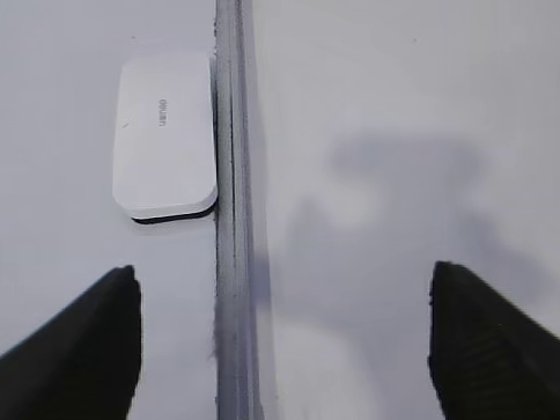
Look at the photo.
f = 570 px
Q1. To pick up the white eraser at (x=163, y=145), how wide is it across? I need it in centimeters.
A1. About 6.2 centimeters

